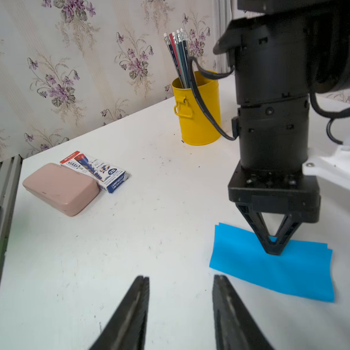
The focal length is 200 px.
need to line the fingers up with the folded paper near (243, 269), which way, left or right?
right

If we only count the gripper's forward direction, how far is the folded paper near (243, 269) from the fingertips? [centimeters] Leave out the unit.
9.3

